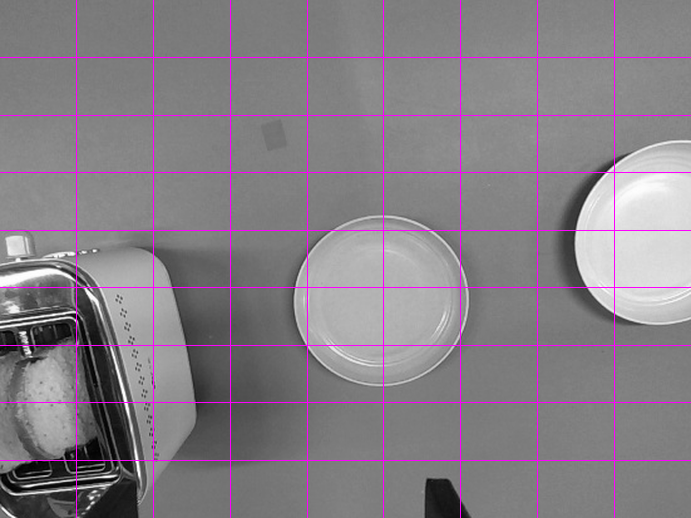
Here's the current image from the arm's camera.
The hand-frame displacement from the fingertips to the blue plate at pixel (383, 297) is 0.09 metres to the right, 0.04 metres up and 0.41 metres forward.
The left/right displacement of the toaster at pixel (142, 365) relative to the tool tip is 0.16 metres to the left.
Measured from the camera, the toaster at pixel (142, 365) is 0.47 metres away.
